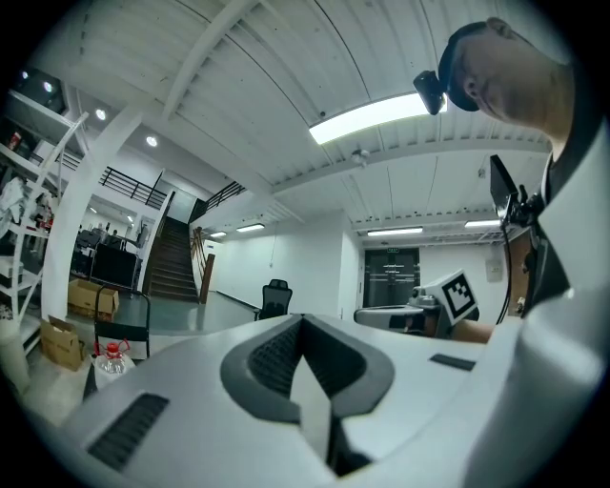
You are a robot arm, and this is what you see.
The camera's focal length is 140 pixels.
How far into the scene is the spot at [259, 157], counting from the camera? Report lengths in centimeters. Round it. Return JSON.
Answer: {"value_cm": 193}
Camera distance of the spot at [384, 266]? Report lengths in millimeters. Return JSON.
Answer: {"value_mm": 4558}
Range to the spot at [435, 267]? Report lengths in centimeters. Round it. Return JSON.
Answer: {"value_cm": 358}
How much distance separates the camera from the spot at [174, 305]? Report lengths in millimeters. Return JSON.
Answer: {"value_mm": 2205}
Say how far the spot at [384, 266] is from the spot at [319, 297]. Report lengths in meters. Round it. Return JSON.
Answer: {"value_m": 3.09}
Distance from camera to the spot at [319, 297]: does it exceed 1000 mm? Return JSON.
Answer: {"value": true}
